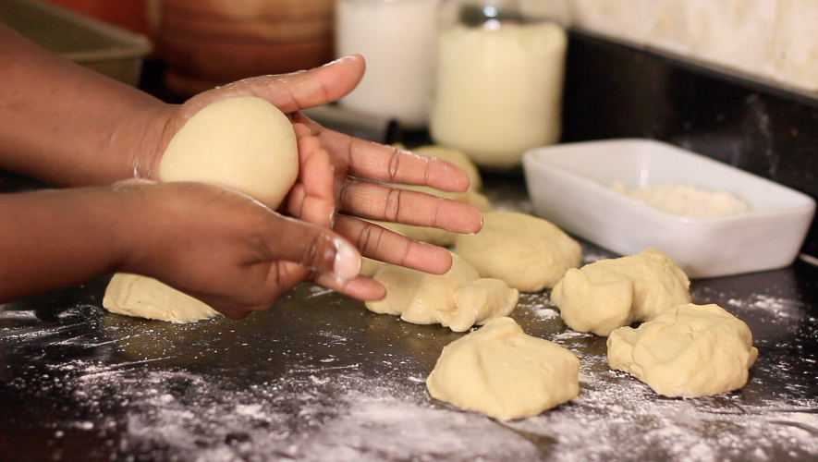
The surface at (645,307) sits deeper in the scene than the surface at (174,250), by 4.0 in.
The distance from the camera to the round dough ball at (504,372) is 22.2 in.
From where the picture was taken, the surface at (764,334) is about 25.4 in away.
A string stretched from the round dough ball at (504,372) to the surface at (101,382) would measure 7.7 in.
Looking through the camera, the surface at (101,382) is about 22.5 in away.
